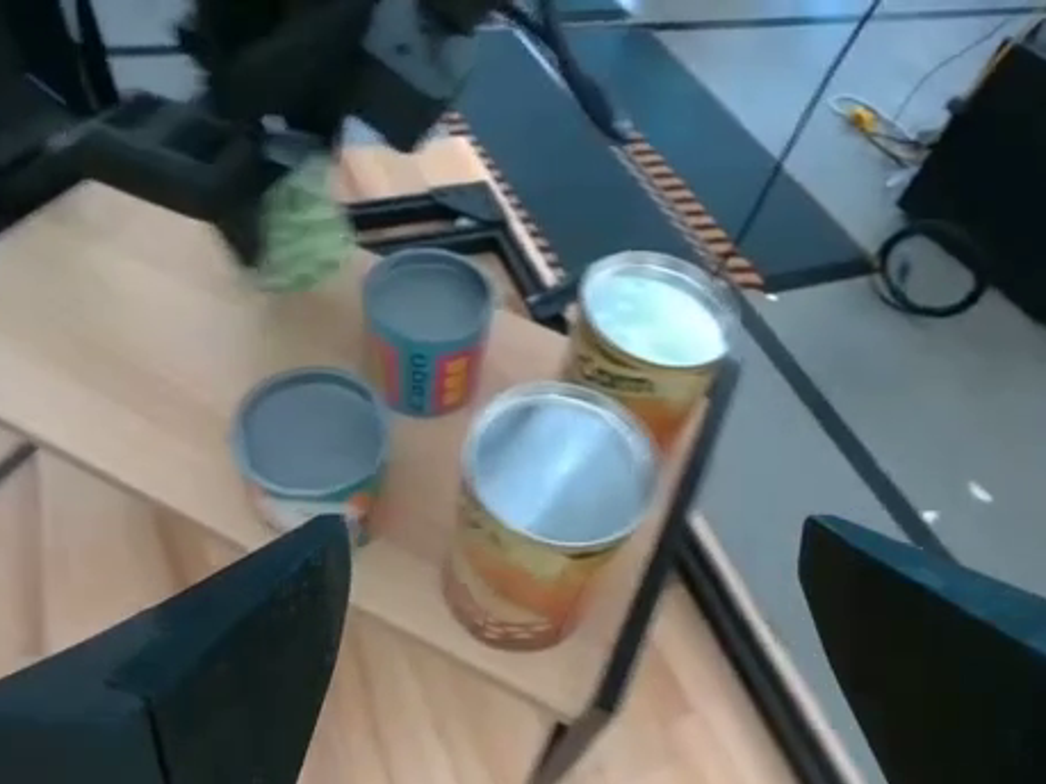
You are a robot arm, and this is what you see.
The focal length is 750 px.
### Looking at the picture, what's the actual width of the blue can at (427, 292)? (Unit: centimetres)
That'd be about 5.6 centimetres.

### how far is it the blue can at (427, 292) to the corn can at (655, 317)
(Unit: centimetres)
~11.4 centimetres

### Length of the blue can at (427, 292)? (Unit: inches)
Roughly 3.3 inches.

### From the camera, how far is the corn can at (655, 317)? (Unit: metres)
About 0.314 metres.

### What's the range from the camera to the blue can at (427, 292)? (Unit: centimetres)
36.3 centimetres or so.

